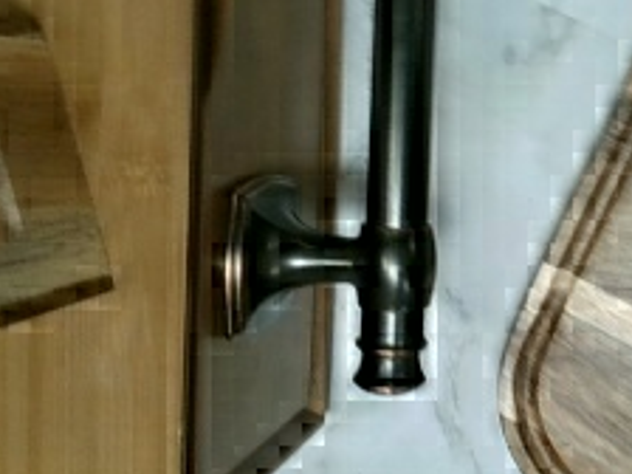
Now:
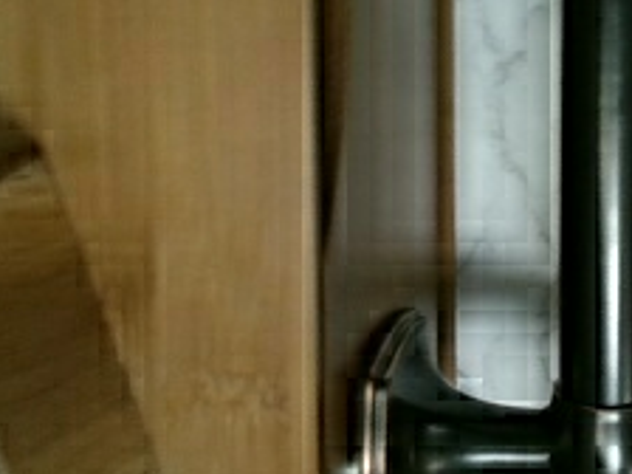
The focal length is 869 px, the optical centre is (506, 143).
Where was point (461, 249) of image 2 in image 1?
[340, 162]
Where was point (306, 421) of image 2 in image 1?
[180, 192]
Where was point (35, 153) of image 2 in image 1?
[37, 28]
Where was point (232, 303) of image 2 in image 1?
[143, 121]
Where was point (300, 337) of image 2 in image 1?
[180, 142]
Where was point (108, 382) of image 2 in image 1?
[68, 160]
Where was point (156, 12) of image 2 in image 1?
out of view
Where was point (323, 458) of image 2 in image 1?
[189, 218]
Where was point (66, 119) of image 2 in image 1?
[57, 11]
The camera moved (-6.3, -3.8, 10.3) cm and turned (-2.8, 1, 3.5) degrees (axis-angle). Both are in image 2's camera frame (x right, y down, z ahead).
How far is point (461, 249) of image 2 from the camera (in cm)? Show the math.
Match in image 1: (340, 162)
Lens distortion: small
Without the rotation = (340, 162) rotated by (2.8, -1, -3.5) degrees = (324, 130)
Shift in x = 324 - 461 = -137 px
Pixels from centre = 324 - 506 = -182 px
Depth = (focal length × move right - pixels from centre × move ahead) / shift = (869 × (-6.3) - (-182) × 10.3) / (-137) = (-5474.7 - (-1874.6)) / (-137) = -3600.1 / (-137) = 26.3 cm
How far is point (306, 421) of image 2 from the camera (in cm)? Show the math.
Match in image 1: (180, 192)
Lens distortion: small
Without the rotation = (180, 192) rotated by (2.8, -1, -3.5) degrees = (166, 170)
Shift in y = 170 - 421 = -251 px
Pixels from centre = 170 - 143 = 27 px
Depth = (focal length × move down - pixels from centre × move ahead) / shift = (869 × (-3.8) - 27 × 10.3) / (-251) = (-3302.2 - 278.1) / (-251) = -3580.3 / (-251) = 14.3 cm
